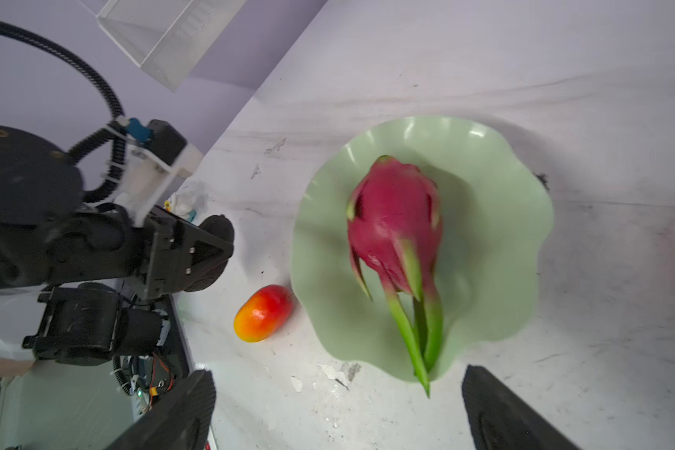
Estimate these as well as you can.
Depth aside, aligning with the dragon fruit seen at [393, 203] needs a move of 1.9 inches right and 0.4 inches up.
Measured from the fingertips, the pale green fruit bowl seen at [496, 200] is 7.9 inches away.
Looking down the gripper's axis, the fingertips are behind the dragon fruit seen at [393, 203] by 5.4 inches.
